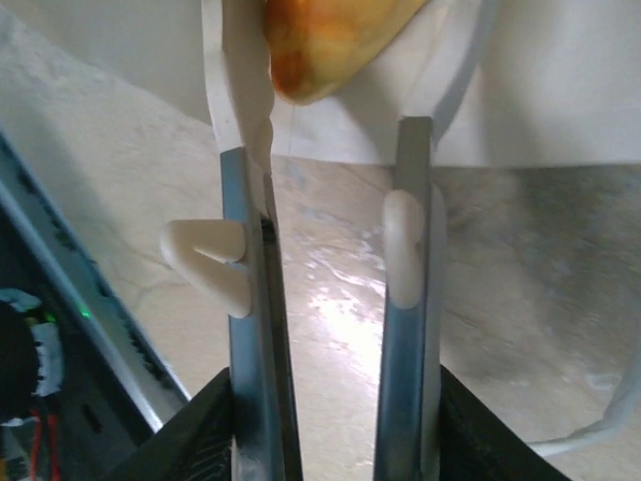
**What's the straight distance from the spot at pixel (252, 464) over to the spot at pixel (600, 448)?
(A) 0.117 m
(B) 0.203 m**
(A) 0.117 m

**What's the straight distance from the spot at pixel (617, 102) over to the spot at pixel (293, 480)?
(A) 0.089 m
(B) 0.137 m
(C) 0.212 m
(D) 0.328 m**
(B) 0.137 m

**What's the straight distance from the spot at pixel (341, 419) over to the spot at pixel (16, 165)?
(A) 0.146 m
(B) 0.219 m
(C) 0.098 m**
(B) 0.219 m

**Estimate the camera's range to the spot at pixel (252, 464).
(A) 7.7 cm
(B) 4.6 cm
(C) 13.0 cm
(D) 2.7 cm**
(A) 7.7 cm

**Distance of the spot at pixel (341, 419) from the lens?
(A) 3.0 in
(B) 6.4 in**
(B) 6.4 in

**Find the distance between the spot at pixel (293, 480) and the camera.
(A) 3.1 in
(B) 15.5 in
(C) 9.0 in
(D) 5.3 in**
(A) 3.1 in

